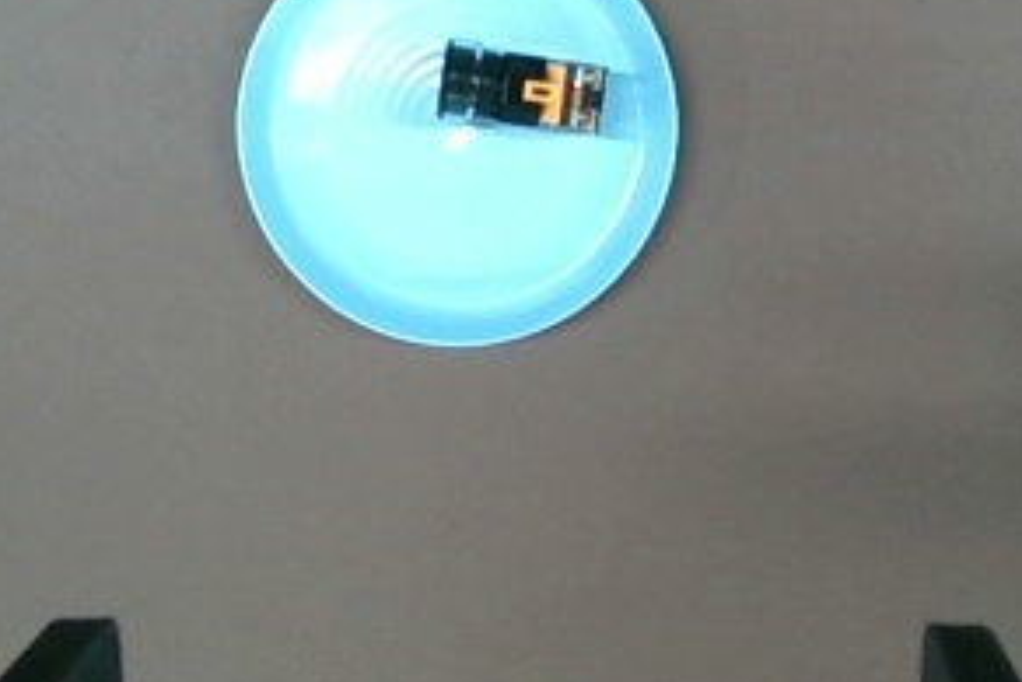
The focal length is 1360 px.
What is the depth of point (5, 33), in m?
0.585
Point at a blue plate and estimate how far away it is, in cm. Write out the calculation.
Pixel: (442, 232)
Endpoints: (239, 125), (677, 125)
Apparent span = 677 - 239 = 438 px
True span: about 18.5 cm
Distance from the camera = focal length * true span / apparent span = 1360 * 18.5 / 438 = 57.4 cm
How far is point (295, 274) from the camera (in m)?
0.568
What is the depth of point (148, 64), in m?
0.585
